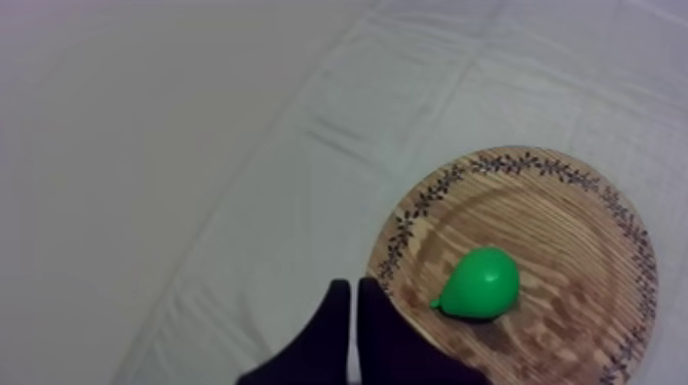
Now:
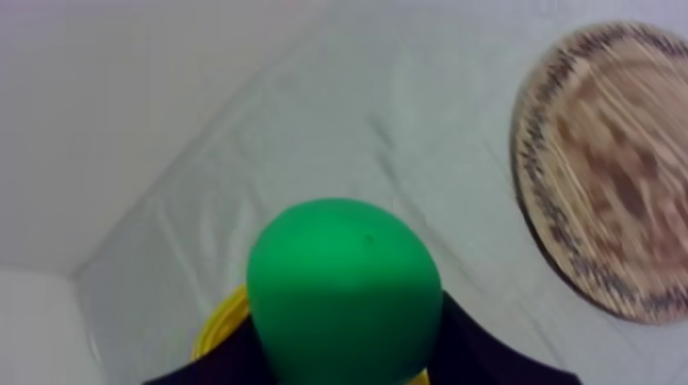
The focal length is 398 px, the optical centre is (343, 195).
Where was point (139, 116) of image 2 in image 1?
[92, 363]
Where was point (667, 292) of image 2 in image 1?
out of view
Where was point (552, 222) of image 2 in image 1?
out of view
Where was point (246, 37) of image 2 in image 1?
[156, 285]
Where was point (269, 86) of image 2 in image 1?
[190, 319]
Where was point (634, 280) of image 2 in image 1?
out of view
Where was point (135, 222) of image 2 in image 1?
out of view
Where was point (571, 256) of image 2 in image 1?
out of view
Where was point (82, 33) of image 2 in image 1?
[23, 313]
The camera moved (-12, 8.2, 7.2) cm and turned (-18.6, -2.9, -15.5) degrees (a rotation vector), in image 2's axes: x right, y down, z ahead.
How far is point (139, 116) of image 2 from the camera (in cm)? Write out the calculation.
Same point in image 1: (92, 363)
Lens distortion: too large to triangulate
Depth by eye ≈ 43.4 cm
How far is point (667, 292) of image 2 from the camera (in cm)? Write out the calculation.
Same point in image 1: out of view, so can't triangulate
Depth by eye ≈ 28.6 cm
